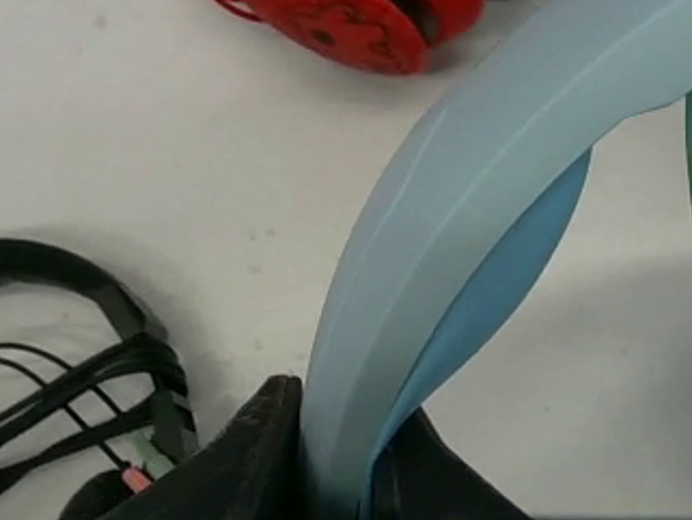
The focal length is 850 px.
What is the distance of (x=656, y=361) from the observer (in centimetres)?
30.6

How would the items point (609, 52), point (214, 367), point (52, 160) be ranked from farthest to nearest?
point (52, 160) → point (214, 367) → point (609, 52)

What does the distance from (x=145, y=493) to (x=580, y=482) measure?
0.243m

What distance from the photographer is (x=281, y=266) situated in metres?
0.342

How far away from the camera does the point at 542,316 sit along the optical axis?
31.7cm

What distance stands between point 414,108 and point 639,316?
12.0cm

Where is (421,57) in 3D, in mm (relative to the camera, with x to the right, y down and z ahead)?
(27, -71, 300)

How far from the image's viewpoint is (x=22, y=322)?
1.161 feet

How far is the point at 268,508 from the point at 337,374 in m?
0.018

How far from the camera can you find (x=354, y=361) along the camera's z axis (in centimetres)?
9.8

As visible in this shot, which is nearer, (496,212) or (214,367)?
(496,212)

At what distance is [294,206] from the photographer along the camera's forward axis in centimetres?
34.5

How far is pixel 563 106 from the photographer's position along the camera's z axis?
0.084m

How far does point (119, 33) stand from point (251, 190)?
97 millimetres

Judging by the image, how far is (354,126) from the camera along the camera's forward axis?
0.347m

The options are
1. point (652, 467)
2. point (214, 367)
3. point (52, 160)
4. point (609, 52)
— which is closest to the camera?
point (609, 52)

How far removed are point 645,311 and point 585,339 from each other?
0.025 meters

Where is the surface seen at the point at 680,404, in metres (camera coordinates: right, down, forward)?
(0.122, 0.053, 0.301)

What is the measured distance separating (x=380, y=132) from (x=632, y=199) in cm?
10.2

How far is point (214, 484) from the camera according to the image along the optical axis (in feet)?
0.308

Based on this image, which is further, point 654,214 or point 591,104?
point 654,214

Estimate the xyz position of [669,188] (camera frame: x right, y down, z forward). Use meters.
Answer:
(0.122, -0.027, 0.317)
